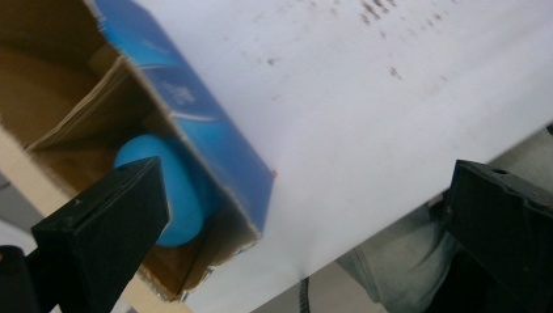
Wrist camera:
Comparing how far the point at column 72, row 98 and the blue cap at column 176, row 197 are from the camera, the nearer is the blue cap at column 176, row 197.
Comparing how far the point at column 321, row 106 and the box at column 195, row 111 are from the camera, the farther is the point at column 321, row 106.
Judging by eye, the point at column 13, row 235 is 115 centimeters from the camera.
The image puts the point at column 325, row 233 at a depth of 38 centimeters.
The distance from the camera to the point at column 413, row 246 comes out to 50 centimeters.
